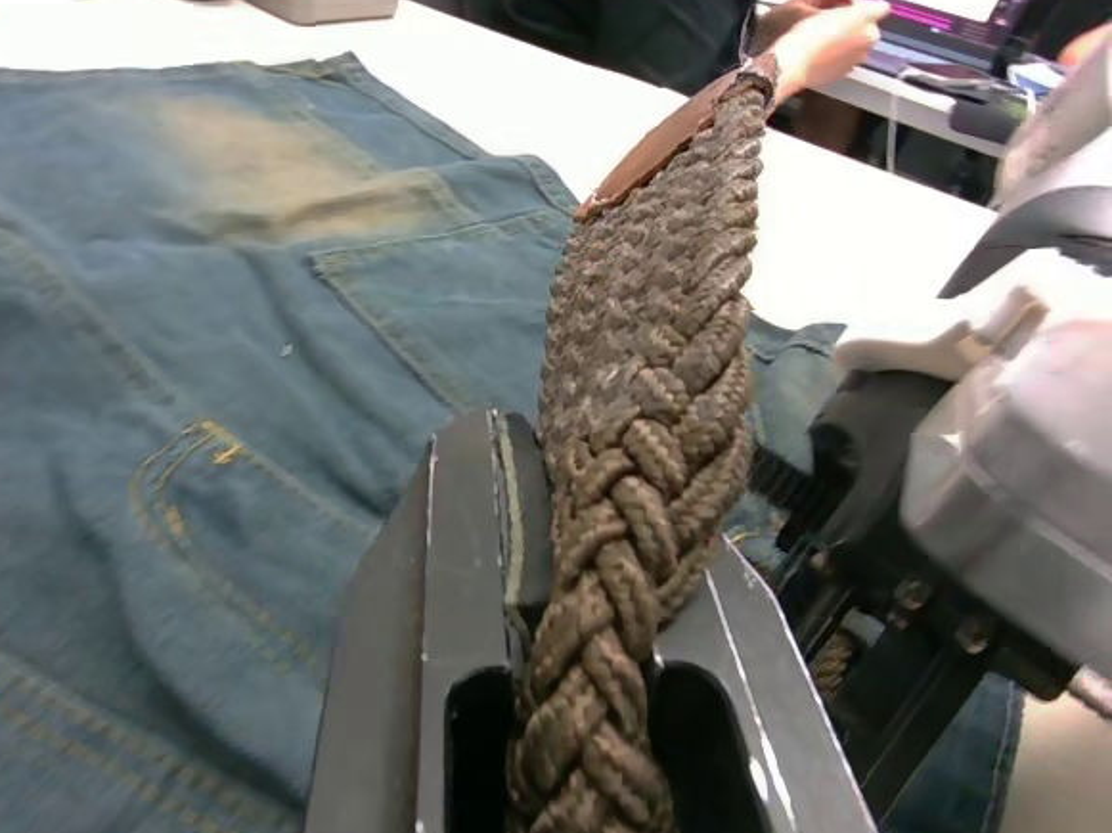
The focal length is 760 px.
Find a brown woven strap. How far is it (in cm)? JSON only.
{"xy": [645, 374], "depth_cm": 6.6}
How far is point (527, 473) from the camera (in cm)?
7.4
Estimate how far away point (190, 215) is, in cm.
35.1
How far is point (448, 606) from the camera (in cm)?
6.1
